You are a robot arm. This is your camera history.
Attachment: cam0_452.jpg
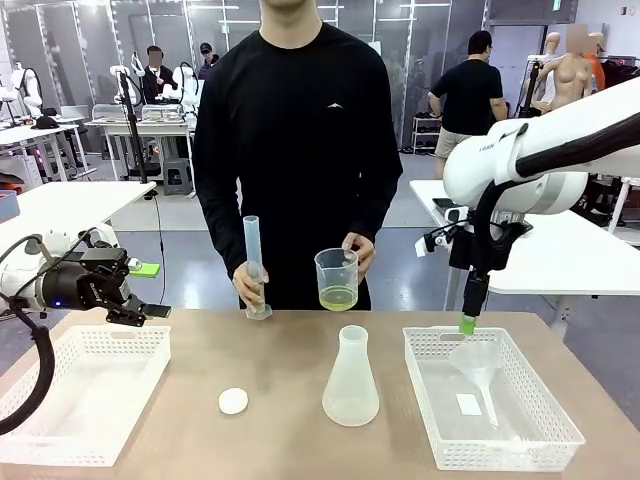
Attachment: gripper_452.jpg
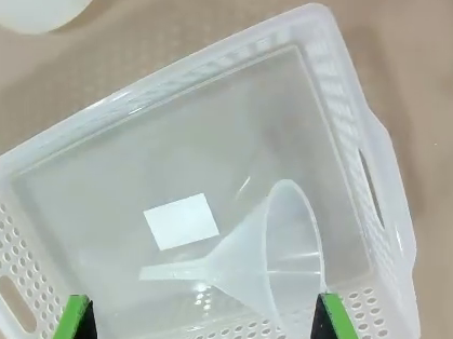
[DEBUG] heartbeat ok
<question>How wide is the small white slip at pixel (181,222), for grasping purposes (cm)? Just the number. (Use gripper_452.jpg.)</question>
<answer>3.5</answer>
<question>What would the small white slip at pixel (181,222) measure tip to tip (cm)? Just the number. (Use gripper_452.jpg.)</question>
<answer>5.1</answer>
